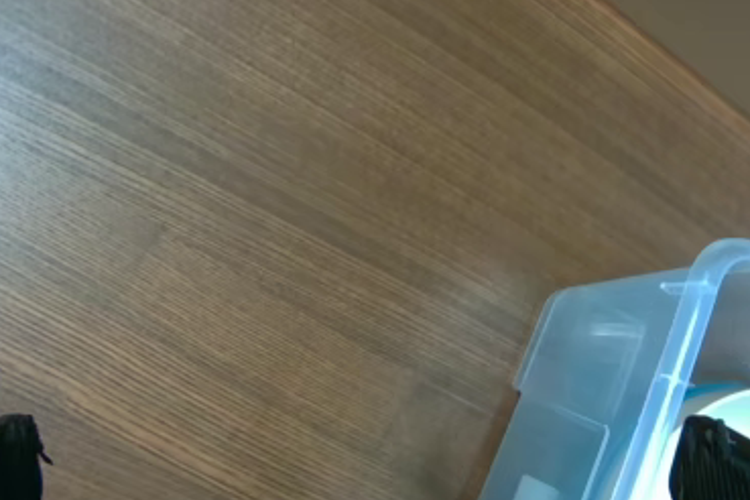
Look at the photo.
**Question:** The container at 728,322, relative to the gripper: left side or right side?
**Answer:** Right

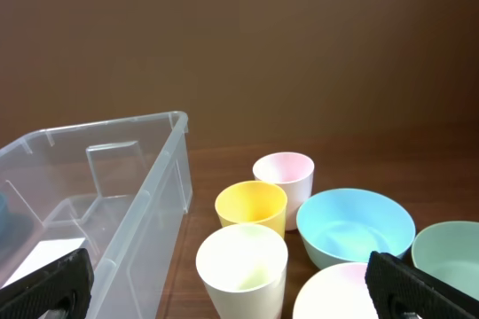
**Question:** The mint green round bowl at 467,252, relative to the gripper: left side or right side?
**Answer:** Right

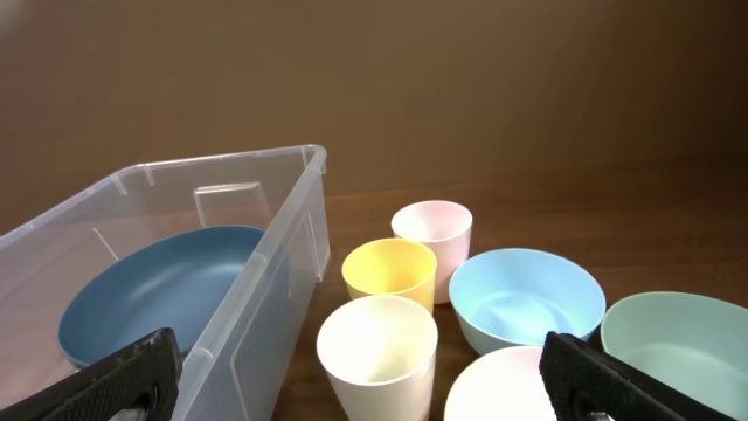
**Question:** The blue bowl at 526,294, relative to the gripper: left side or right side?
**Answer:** Right

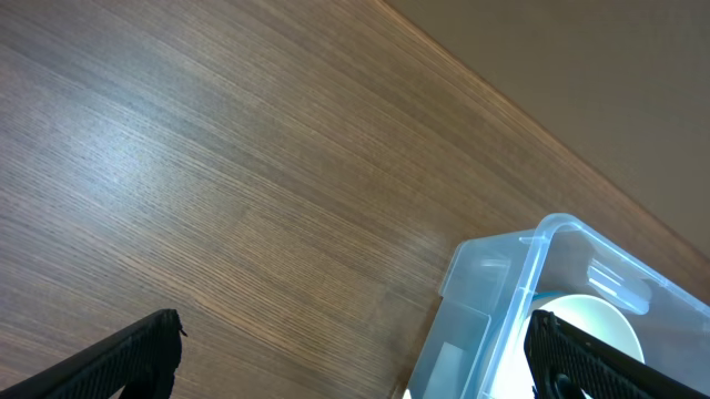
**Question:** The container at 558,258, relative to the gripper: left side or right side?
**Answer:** Right

